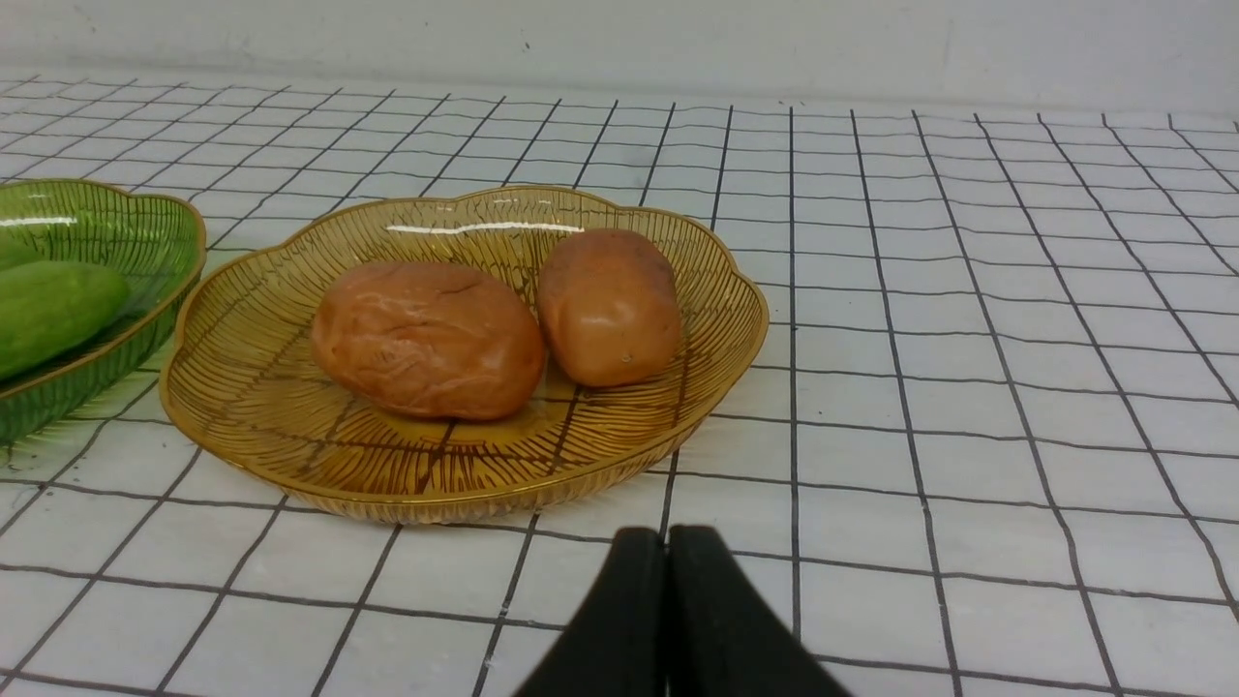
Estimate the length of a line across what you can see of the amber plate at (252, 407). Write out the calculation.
Real span ≈ 24.1 cm
Opposite edges: (160, 390), (769, 321)
Span in the image = √((769 - 160)² + (390 - 321)²) = 613 px
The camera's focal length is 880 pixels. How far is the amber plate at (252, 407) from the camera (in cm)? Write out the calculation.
Distance = focal length · real span / span in the image = 880 · 24.1 / 613 = 34.6 cm
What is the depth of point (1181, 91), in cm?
68.0
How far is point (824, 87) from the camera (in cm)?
71.9
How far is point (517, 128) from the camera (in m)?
0.670
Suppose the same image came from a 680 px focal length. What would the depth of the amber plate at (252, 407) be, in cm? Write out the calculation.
Distance = focal length · real span / span in the image = 680 · 24.1 / 613 = 26.7 cm
